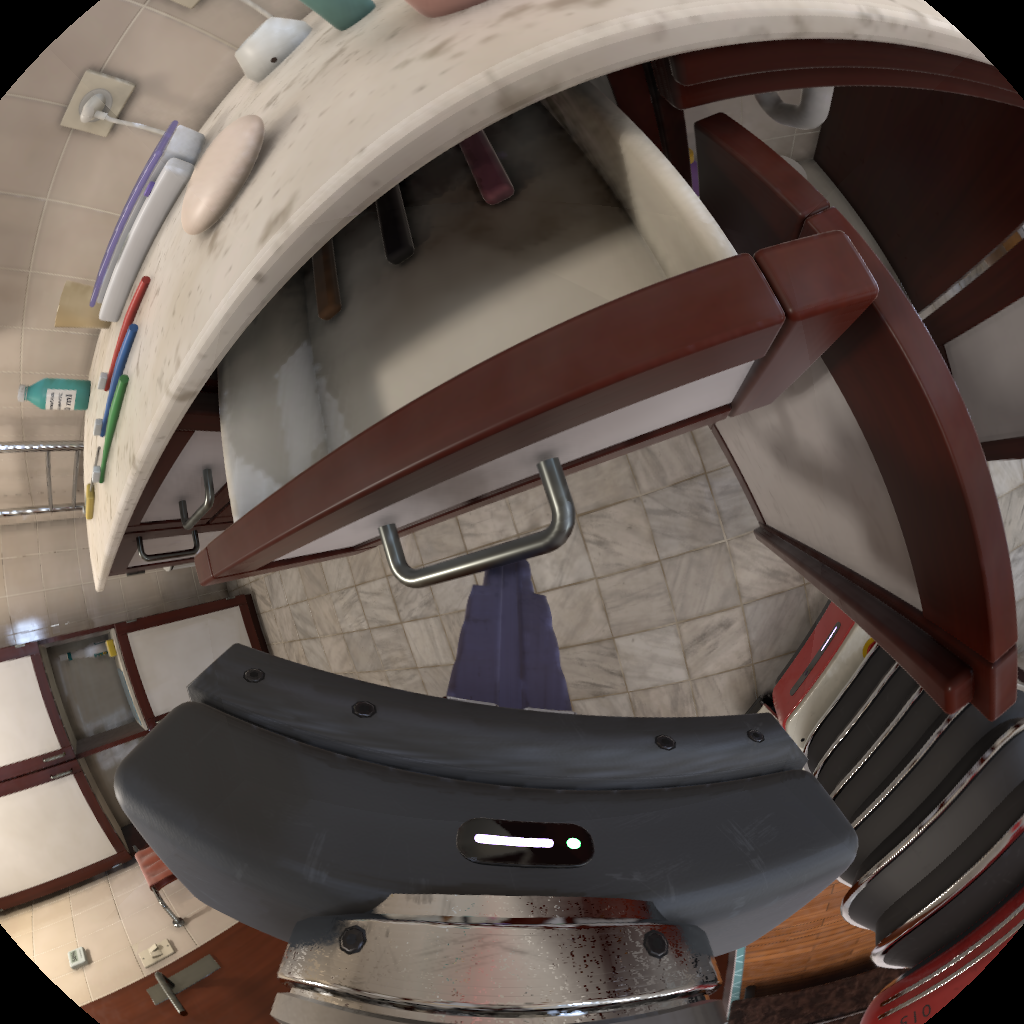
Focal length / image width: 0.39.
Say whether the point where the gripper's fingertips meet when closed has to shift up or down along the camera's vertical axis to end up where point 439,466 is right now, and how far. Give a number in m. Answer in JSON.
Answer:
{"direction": "up", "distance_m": 0.047}

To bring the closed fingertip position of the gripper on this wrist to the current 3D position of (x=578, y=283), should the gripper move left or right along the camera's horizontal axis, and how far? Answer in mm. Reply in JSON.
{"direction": "right", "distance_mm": 42}

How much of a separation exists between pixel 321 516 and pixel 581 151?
0.28m

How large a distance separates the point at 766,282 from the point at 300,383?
1.041ft

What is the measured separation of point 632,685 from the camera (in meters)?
0.85

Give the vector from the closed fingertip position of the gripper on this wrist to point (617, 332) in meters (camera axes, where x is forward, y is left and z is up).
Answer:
(-0.125, -0.027, 0.074)

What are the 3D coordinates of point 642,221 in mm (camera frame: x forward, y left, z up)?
(158, -67, 150)

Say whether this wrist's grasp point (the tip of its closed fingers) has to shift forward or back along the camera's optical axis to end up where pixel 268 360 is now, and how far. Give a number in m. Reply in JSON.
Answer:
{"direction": "forward", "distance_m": 0.047}

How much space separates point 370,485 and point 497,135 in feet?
1.00

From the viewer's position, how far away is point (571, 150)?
19.0 centimetres

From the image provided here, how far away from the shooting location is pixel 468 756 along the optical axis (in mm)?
57

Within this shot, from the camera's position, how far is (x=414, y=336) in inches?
9.83

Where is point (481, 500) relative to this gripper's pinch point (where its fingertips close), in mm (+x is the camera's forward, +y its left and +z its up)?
(23, 14, 41)

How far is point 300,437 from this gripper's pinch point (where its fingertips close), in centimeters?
19.2

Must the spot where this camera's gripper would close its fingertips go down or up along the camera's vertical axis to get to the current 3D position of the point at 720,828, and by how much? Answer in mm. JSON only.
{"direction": "down", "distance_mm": 17}

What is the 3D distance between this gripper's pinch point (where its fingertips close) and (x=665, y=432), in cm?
11.0

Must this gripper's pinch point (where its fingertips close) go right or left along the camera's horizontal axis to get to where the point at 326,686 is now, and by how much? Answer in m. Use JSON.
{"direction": "left", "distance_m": 0.033}

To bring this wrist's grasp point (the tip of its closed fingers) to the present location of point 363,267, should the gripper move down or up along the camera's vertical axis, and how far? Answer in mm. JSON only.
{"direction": "up", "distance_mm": 236}

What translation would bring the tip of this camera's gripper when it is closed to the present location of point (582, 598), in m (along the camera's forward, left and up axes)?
(0.686, -0.166, -0.166)

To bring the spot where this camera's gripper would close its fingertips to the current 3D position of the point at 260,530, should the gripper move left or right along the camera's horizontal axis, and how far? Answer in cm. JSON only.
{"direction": "left", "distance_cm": 10.3}
